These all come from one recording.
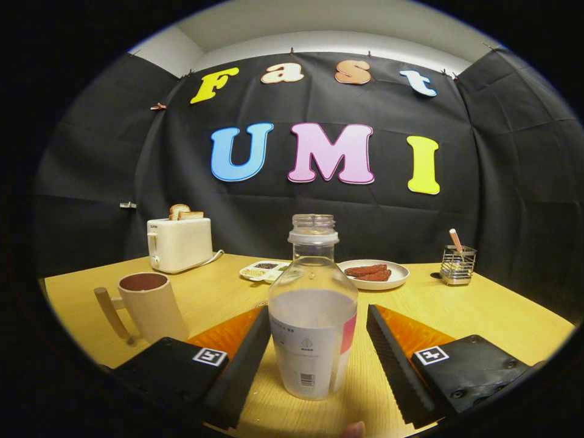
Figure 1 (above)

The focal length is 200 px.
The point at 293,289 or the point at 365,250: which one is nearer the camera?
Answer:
the point at 293,289
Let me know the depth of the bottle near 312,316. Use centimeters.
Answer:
10.6 cm
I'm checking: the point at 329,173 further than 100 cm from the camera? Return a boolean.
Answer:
false
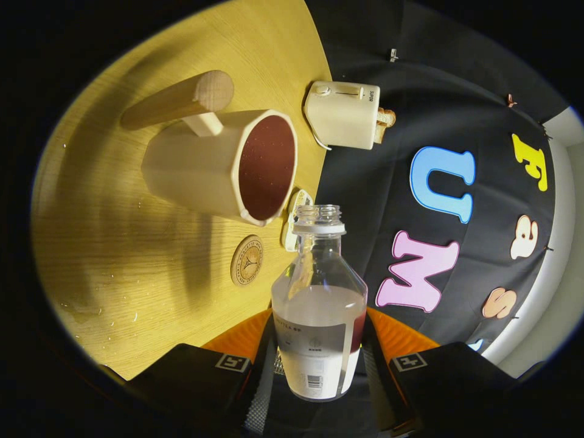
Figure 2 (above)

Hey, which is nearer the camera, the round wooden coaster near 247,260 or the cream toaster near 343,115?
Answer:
the round wooden coaster
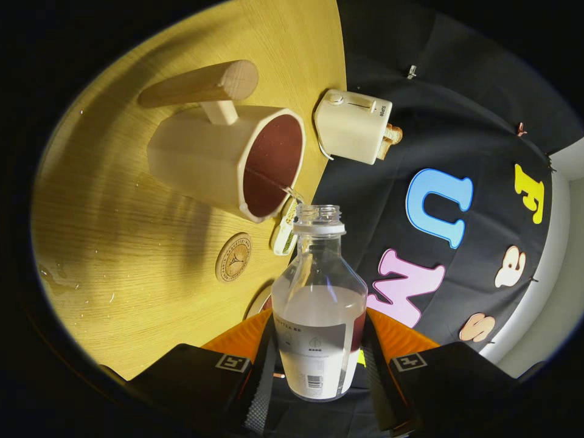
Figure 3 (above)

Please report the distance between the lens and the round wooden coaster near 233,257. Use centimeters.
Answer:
29.2 cm
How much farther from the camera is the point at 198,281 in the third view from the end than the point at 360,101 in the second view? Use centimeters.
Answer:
12.2 cm
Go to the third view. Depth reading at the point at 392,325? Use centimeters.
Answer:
9.4 cm
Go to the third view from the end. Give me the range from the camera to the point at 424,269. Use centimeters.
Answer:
49.5 cm
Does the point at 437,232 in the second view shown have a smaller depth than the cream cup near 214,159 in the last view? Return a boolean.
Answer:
false
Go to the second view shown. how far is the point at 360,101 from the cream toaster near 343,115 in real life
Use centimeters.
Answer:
5.1 cm
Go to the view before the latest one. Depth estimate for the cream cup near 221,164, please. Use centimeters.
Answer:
8.7 cm
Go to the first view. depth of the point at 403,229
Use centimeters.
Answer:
70.4 cm
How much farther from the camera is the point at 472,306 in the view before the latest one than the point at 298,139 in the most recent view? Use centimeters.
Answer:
41.2 cm
